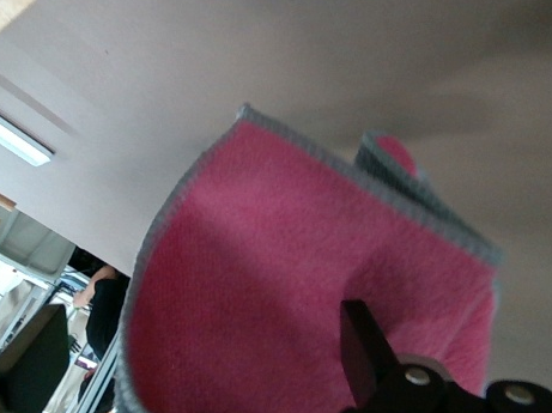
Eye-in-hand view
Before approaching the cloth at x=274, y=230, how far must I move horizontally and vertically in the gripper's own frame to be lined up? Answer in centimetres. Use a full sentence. The in-plane displacement from the gripper axis to the cloth at x=274, y=230 amounts to 2.5cm right and 2.5cm up.
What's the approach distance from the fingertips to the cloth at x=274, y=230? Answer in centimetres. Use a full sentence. To be level with the cloth at x=274, y=230, the gripper must still advance 0.9cm.
